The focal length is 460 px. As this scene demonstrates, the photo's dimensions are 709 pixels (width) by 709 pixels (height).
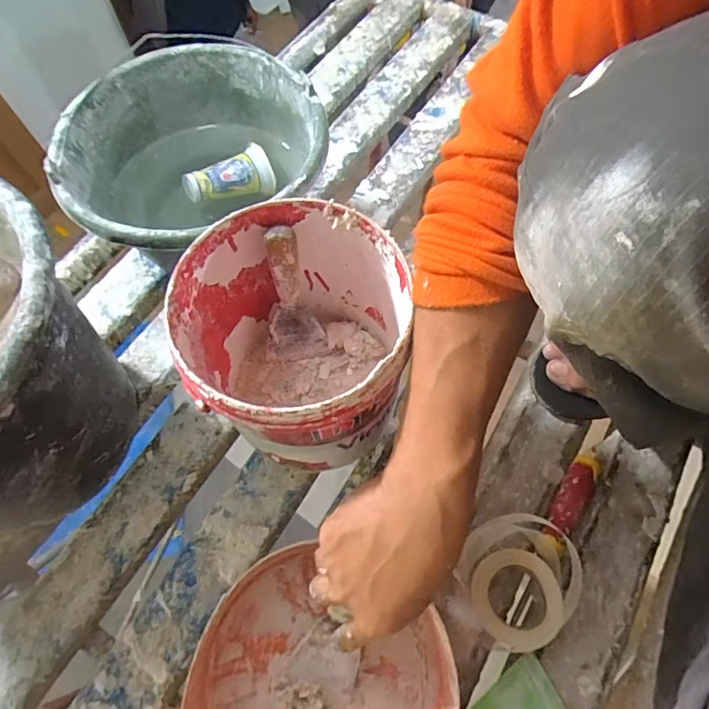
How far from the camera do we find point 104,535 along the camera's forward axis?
44.0 cm

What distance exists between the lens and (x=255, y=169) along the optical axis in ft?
1.657

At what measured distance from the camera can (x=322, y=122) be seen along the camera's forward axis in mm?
420

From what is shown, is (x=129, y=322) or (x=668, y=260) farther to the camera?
(x=129, y=322)

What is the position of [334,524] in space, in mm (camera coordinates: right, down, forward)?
(-13, 115, 313)

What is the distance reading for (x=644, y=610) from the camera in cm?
43.9

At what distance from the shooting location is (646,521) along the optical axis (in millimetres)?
448

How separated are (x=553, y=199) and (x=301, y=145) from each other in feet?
1.199

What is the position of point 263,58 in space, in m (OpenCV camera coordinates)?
(-0.090, -0.295, 0.461)

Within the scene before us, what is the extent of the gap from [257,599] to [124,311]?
351mm

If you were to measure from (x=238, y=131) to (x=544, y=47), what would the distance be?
1.279 feet

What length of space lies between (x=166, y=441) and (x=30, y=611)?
0.180 metres

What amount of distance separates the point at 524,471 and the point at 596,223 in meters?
0.374

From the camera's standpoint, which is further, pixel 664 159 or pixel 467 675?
pixel 467 675

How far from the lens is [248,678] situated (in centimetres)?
38.4

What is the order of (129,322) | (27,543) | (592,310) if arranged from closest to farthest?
(592,310) < (27,543) < (129,322)

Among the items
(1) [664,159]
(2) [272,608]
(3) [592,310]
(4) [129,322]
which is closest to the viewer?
(1) [664,159]

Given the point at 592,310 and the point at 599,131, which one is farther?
the point at 592,310

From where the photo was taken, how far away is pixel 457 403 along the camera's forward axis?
28.3 centimetres

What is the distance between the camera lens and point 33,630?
0.406 m

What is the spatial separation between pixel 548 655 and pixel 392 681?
14.0 cm

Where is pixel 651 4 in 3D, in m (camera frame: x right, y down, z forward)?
(0.121, -0.143, 0.189)

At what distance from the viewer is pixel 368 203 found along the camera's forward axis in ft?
1.975
